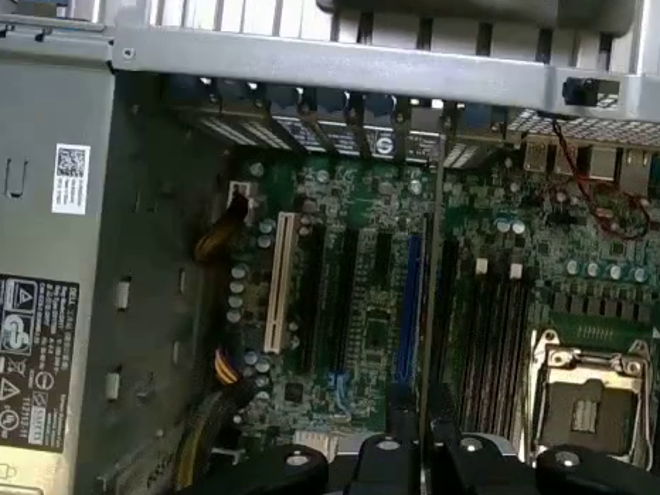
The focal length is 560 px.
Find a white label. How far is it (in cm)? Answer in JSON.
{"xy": [72, 158], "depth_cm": 20.5}
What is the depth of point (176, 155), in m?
0.27
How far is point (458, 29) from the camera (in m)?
0.36
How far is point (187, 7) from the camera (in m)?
0.37
